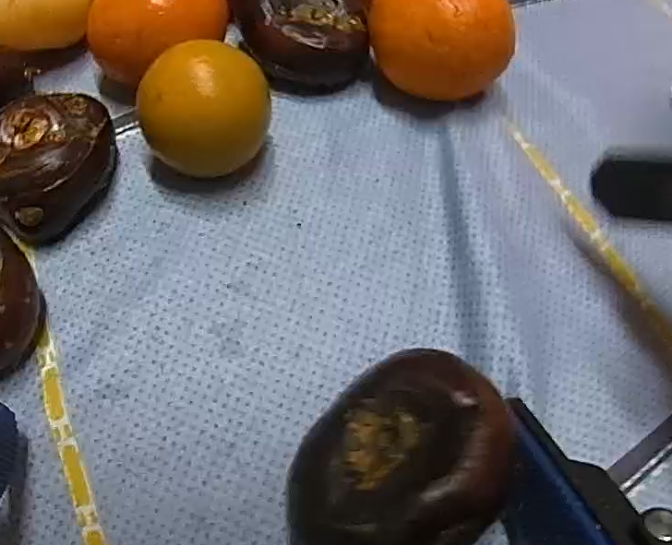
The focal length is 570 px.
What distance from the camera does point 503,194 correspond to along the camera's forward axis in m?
0.161

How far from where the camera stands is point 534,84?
189mm

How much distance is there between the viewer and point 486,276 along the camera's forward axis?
0.146m

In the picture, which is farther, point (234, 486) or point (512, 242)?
point (512, 242)

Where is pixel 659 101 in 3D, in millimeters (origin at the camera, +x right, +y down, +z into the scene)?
(133, -66, 195)

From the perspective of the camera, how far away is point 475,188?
16.1 centimetres

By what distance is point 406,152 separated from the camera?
166mm

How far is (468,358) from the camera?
133 mm

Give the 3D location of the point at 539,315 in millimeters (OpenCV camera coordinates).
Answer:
(53, 11, 140)

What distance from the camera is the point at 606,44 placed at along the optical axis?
0.691 ft

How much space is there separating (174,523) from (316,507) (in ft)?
0.118

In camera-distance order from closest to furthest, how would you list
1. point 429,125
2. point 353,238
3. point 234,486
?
point 234,486 → point 353,238 → point 429,125

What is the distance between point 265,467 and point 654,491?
96 mm

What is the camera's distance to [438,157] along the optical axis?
166 millimetres

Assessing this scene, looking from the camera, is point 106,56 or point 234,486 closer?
point 234,486

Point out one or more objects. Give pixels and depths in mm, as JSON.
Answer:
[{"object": "blue checked tablecloth", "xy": [349, 231], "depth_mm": 150}]

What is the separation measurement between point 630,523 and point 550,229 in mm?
97
